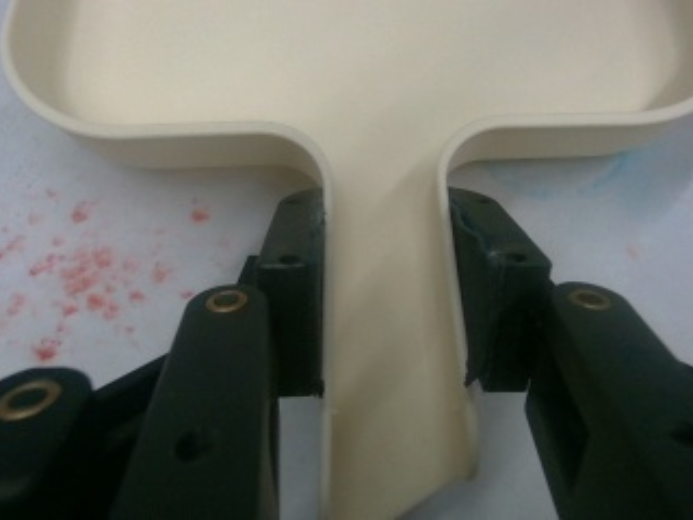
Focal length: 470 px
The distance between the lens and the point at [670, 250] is 0.117 m.
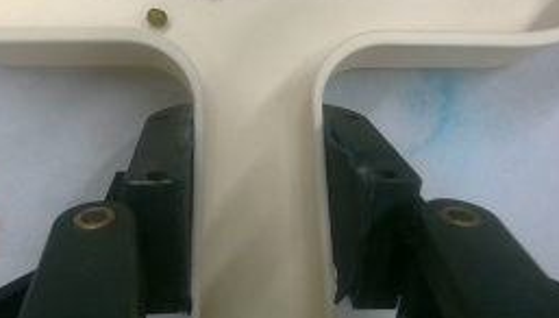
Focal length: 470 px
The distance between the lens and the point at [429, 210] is 0.066 m.
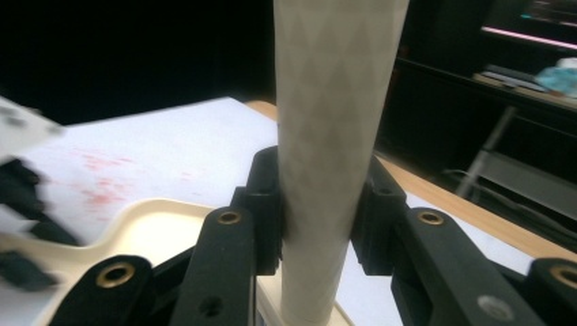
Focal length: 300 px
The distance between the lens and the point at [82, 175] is 0.339 m.
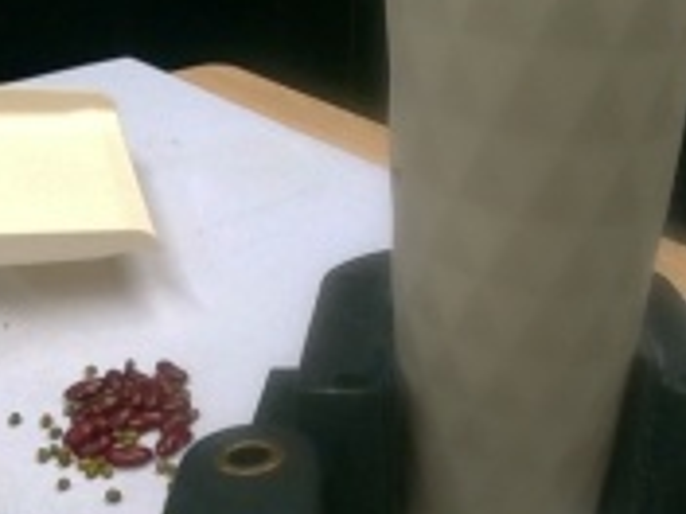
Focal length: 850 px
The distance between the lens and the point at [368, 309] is 0.091 m.
